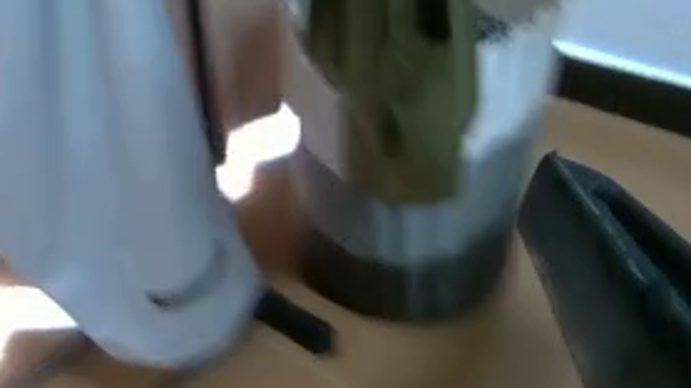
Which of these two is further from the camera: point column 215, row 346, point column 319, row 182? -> point column 319, row 182
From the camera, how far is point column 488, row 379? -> approximately 1112 millimeters
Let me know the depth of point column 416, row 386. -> approximately 1093 millimeters
